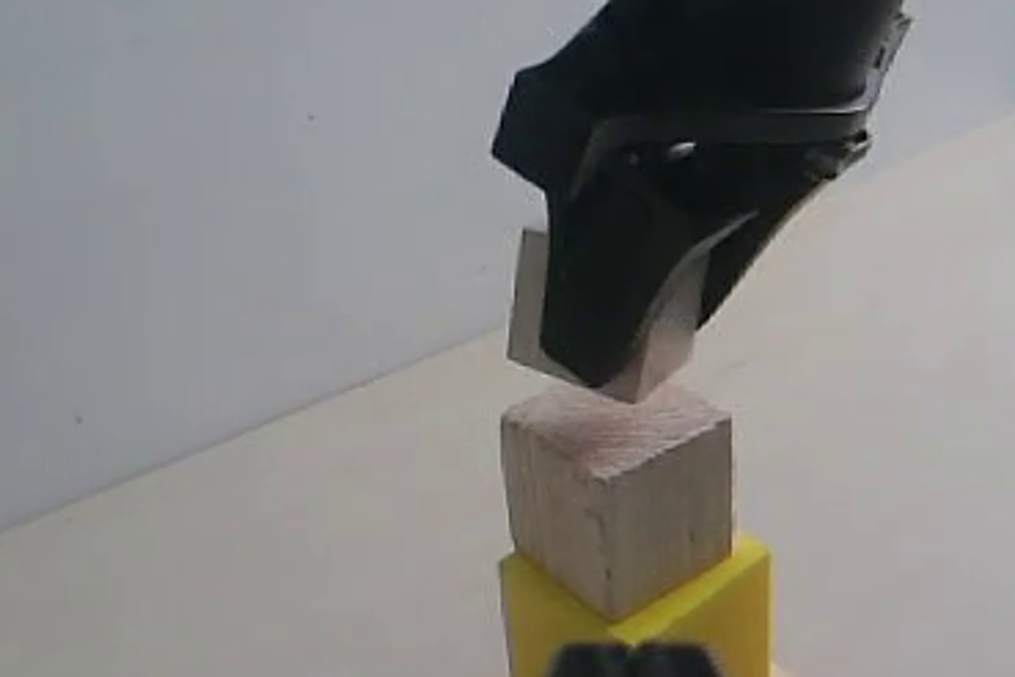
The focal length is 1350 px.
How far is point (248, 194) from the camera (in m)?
0.71
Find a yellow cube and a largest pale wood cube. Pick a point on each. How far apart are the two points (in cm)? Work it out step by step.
Yellow cube: pixel (719, 612), depth: about 40.2 cm
Largest pale wood cube: pixel (620, 488), depth: about 36.7 cm
Gap in the image plane: about 4.9 cm
Depth gap = 40.2 - 36.7 = 3.5 cm
Distance = sqrt(gap in the image plane^2 + depth gap^2) = sqrt(4.9^2 + 3.5^2) = 6.0 cm
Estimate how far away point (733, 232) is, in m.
0.34
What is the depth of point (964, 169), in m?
1.04
